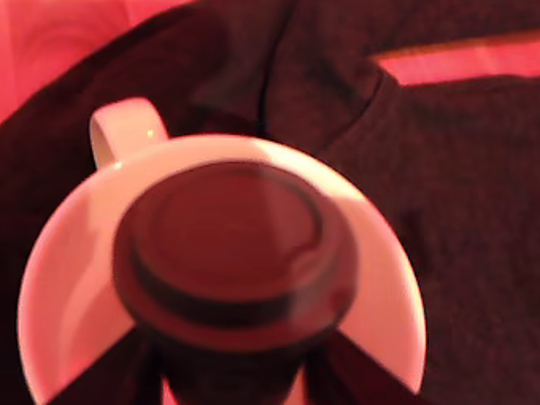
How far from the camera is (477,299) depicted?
9.61 inches

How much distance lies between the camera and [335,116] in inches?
9.82

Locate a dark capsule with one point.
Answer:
[235,267]

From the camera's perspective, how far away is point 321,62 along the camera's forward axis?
0.248 metres

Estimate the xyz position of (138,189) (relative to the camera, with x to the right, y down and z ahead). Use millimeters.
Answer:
(-30, -3, 160)

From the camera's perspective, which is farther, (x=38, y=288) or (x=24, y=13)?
(x=24, y=13)

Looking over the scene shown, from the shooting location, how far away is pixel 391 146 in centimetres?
25.8

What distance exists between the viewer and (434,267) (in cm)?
24.6

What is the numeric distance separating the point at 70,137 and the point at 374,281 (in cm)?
11.2

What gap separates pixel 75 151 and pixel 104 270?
0.239 feet

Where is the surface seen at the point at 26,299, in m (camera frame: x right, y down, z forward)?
(-0.048, 0.019, 0.139)

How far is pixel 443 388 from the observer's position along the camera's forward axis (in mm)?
229

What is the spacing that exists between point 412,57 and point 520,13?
5.0 centimetres

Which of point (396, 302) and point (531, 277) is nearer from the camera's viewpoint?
point (396, 302)

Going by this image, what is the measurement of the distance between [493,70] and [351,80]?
0.076 m

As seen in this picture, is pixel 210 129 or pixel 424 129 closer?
pixel 210 129

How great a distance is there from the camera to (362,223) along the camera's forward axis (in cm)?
16.2

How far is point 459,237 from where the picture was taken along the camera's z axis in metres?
0.252
